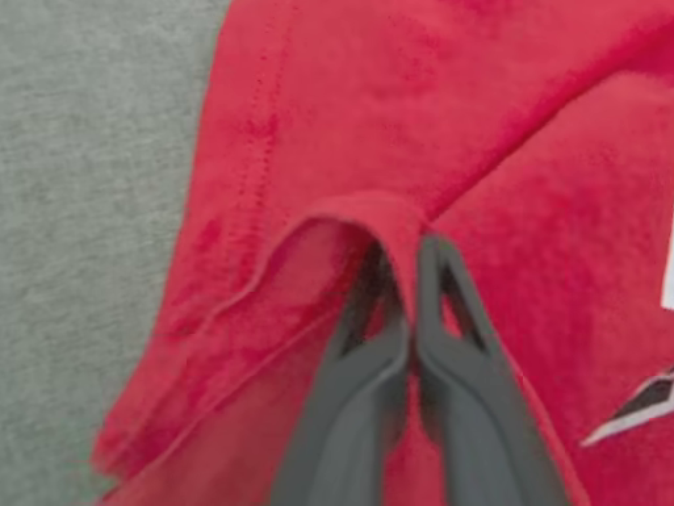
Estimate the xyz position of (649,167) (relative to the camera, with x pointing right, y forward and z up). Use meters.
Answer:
(0.061, 0.120, 0.016)

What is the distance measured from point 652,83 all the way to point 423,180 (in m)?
0.054

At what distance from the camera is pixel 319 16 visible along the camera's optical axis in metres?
0.157

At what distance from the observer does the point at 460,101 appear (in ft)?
0.484

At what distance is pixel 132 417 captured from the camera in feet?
0.426

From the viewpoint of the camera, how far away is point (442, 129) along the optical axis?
14.5 centimetres

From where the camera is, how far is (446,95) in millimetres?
148

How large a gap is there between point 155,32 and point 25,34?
0.031 metres

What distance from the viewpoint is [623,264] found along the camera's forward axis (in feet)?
0.388

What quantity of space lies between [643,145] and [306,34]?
83 mm

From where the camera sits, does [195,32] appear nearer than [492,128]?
No

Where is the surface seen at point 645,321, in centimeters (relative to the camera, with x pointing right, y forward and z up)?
(5.7, 11.8, -1.3)

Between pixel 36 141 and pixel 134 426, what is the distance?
71 mm

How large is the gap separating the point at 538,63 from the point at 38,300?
0.123 metres

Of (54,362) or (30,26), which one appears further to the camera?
(30,26)

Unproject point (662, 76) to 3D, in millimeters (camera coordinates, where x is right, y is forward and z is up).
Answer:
(86, 161, 46)

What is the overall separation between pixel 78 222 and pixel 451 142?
0.085 m

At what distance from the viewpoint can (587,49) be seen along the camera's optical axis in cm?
15.0

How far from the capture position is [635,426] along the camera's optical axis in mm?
147

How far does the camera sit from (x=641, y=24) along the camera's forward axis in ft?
0.504
